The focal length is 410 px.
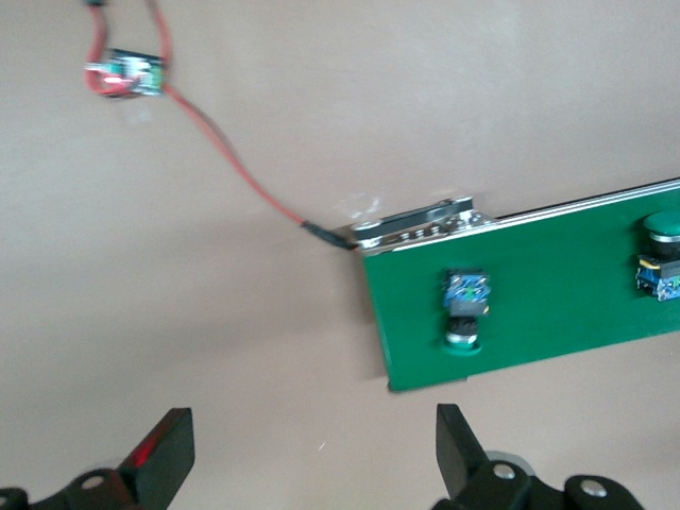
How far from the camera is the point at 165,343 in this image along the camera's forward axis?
471mm

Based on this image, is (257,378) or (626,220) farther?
(257,378)

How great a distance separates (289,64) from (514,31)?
223 mm

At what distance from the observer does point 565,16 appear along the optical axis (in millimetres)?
398

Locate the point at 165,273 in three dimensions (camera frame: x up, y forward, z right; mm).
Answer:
(-15, 449, -195)

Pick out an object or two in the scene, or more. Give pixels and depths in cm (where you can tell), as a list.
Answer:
- small circuit board (126, 75): 38.5 cm
- red wire (228, 159)

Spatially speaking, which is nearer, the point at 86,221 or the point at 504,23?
the point at 504,23

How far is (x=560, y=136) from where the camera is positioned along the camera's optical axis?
0.428 meters

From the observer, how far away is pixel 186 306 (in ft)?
1.510

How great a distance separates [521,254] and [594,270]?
0.075 meters

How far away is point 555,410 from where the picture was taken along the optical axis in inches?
20.39

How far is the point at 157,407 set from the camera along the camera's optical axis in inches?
19.37

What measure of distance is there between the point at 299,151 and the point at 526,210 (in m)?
0.253

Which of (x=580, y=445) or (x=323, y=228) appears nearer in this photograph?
(x=323, y=228)

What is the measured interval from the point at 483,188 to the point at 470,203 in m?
0.046

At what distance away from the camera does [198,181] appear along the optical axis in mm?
425

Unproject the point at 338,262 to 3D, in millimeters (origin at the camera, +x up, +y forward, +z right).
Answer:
(-4, 455, -5)

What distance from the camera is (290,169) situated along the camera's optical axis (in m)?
0.426
